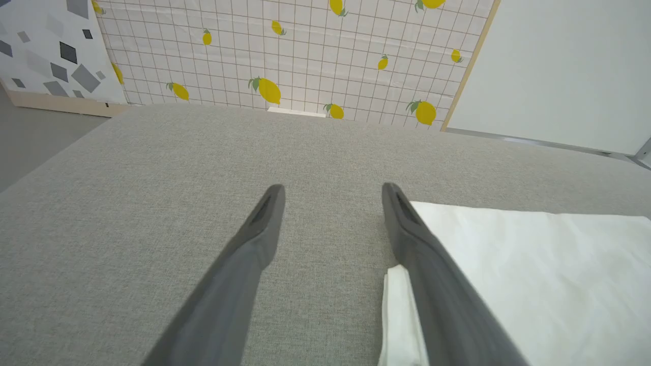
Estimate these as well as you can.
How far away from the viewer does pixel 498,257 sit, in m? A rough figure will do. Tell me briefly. From where the picture was taken, pixel 498,257 is about 0.23 meters away.
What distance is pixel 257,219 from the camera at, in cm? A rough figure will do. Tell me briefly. From the viewpoint of this photo, pixel 257,219 is 9 centimeters away.
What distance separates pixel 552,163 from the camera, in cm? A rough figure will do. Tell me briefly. The range from the camera to pixel 552,163 is 41 centimeters.
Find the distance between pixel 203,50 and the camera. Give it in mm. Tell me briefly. The distance between the lens and pixel 203,50 is 849 millimeters.
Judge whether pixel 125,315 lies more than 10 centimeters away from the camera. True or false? true
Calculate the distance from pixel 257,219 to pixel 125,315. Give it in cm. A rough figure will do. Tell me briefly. The real-world distance between pixel 257,219 and pixel 125,315 is approximately 16 centimeters.
